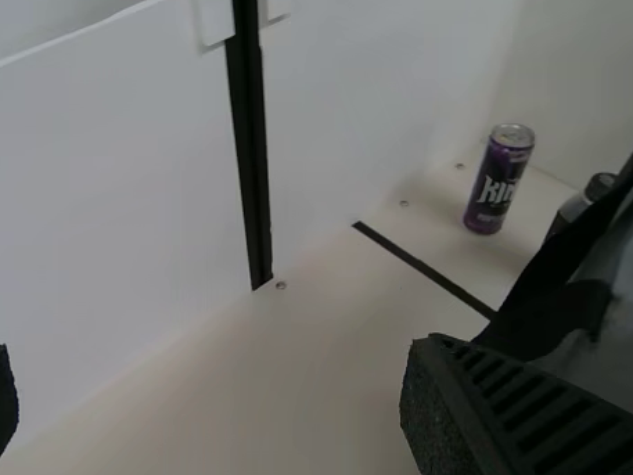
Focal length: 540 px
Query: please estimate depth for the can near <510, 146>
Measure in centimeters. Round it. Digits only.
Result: 68
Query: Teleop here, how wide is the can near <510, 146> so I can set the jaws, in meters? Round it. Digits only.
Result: 0.05
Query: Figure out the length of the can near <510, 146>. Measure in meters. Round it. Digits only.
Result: 0.15
